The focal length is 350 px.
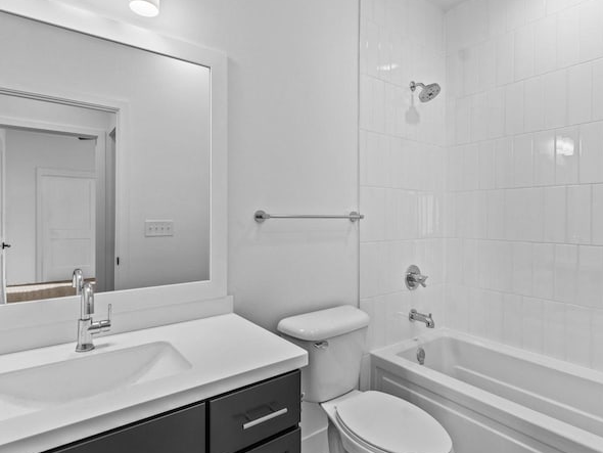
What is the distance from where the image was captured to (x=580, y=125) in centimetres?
178

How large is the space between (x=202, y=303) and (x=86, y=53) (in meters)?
0.96

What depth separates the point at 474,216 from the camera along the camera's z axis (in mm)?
2234

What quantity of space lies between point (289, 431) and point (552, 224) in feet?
5.68

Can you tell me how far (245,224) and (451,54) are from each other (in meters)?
1.91

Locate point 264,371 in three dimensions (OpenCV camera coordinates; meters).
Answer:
(-0.10, 0.39, 0.95)

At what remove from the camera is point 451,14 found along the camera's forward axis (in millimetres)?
2360

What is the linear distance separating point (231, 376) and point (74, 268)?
674 mm

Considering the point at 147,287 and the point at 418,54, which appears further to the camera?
the point at 418,54

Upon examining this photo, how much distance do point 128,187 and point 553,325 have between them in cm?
217

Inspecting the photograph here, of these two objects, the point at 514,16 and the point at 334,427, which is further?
the point at 514,16

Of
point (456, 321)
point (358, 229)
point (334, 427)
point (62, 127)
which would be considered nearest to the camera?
point (62, 127)

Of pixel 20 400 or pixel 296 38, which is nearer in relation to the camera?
pixel 20 400

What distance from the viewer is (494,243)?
7.02 ft

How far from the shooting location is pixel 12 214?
41.1 inches

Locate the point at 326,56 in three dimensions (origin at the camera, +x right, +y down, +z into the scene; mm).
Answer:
(126, -863, 1763)

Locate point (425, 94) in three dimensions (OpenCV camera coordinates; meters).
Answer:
(0.71, -0.76, 2.01)

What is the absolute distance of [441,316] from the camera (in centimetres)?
238

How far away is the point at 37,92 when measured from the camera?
3.51 feet

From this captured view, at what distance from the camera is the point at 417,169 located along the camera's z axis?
2.21 meters

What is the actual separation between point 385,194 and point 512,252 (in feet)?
2.66

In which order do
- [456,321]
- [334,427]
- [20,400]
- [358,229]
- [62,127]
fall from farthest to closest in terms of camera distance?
[456,321] > [358,229] > [334,427] > [62,127] > [20,400]

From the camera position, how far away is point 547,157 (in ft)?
6.22
